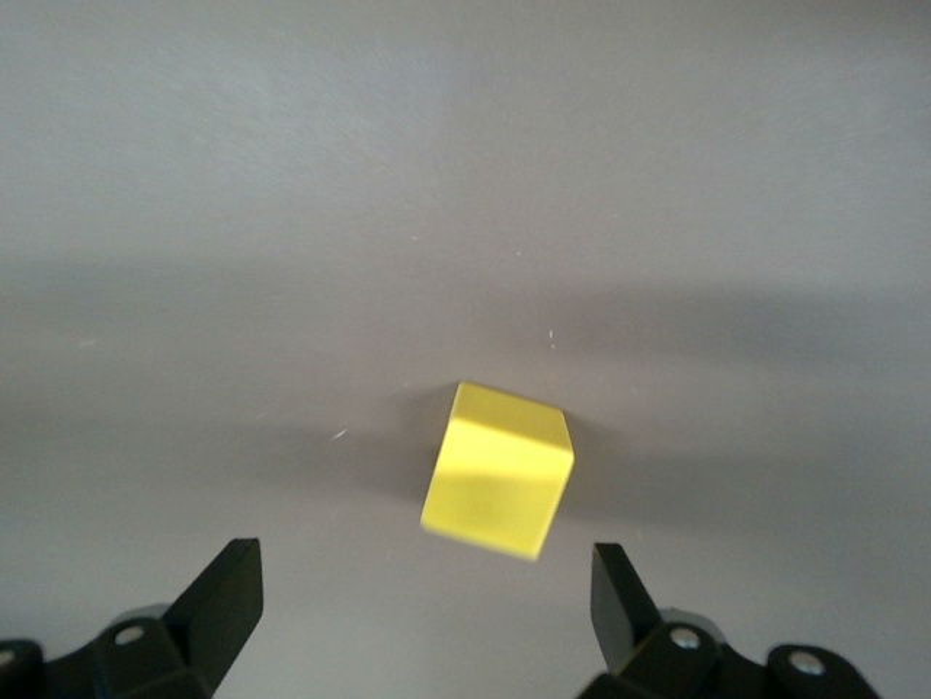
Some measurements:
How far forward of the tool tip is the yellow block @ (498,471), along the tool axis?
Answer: ~2.2 inches.
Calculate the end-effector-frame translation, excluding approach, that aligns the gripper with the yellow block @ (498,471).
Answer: Right: 0.9 inches; up: 0.3 inches.
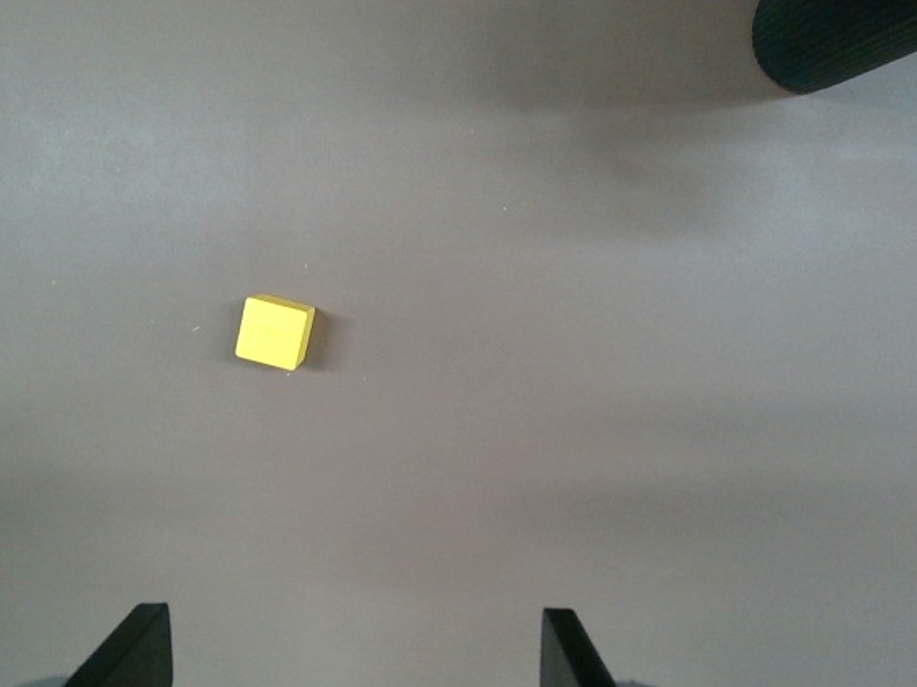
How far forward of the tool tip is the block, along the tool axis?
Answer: ~13.8 inches.
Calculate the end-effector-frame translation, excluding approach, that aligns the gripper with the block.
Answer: Left: 3.5 inches; up: 2.7 inches.
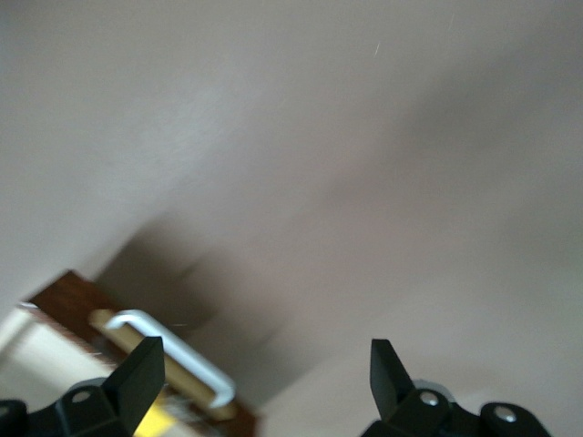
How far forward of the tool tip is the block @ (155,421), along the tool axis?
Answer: ~9.4 inches.
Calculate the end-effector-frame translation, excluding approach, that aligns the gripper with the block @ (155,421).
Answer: Left: 6.1 inches; down: 8.4 inches.
